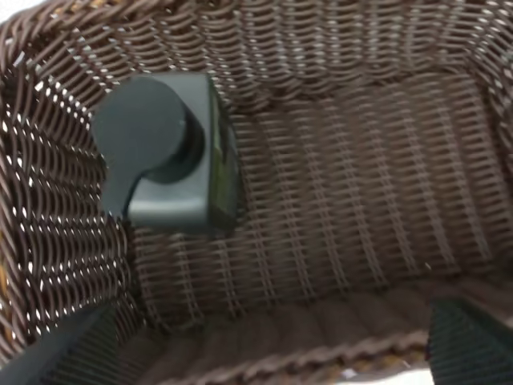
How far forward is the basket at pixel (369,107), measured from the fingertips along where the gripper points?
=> 19.7cm
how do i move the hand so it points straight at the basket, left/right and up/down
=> right by 6.5cm, up by 0.7cm
